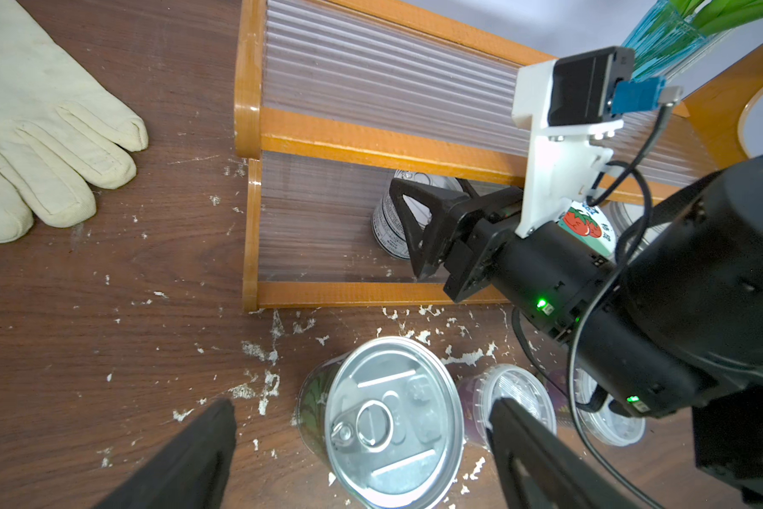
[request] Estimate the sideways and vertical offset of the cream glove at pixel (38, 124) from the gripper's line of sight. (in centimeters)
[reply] 27 centimeters left; 7 centimeters up.
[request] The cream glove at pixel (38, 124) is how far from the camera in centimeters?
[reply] 24 centimeters.
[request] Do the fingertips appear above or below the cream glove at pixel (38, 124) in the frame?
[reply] Below.
